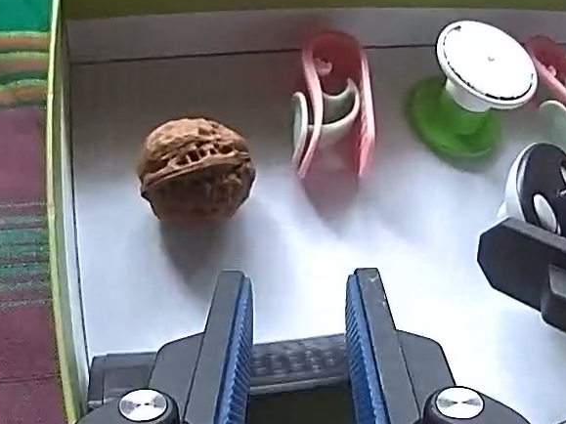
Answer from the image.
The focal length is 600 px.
Q: The walnut near column 196, row 164 width, in cm? Answer in a sentence.
A: The real width of the walnut near column 196, row 164 is roughly 3 centimeters.
Q: Depth of the pink clip near column 332, row 103 from the viewer, in cm? Answer in a sentence.
A: In camera coordinates, the pink clip near column 332, row 103 has a depth of 18 centimeters.
Q: how far apart the walnut near column 196, row 164 and the pink clip near column 332, row 103
Measure in cm. Answer in a sentence.
A: The actual distance between the walnut near column 196, row 164 and the pink clip near column 332, row 103 is close to 5 centimeters.
